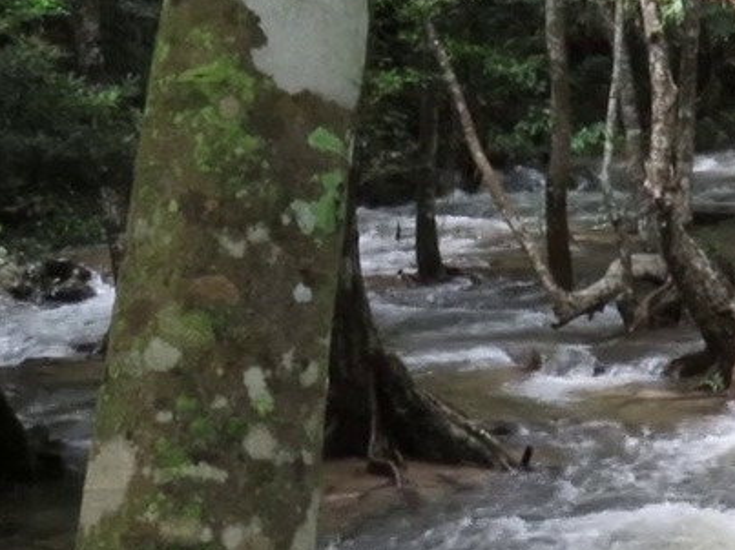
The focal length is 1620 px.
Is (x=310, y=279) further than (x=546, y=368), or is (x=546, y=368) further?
(x=546, y=368)

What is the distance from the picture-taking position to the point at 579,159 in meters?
27.2

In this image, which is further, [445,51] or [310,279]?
[445,51]

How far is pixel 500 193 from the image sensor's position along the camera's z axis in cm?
1518

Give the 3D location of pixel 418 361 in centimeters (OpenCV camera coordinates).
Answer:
(49, 82, 1540)

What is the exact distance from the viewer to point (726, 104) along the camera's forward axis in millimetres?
33949

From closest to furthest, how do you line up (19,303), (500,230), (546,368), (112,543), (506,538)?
(112,543), (506,538), (546,368), (19,303), (500,230)

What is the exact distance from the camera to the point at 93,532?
2.16 meters

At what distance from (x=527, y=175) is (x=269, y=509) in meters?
27.1

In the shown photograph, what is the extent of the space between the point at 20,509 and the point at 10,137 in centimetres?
248

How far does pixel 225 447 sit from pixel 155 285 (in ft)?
0.77

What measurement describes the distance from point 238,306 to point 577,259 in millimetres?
19247

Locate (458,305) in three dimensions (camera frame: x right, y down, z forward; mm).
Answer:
(1056, 346, 18611)

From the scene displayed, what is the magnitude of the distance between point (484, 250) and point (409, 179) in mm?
4459

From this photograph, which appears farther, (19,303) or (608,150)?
(19,303)

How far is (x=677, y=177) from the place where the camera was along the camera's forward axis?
13726mm

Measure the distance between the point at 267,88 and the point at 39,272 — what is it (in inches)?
696

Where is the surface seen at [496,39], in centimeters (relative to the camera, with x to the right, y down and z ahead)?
(182, -331, 2263)

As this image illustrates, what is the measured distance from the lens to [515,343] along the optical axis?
52.5 ft

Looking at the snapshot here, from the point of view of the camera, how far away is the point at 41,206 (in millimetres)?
11348

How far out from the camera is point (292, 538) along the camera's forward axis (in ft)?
7.19

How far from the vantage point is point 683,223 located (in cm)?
1386

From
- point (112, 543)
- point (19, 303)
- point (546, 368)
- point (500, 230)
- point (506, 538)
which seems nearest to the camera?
point (112, 543)
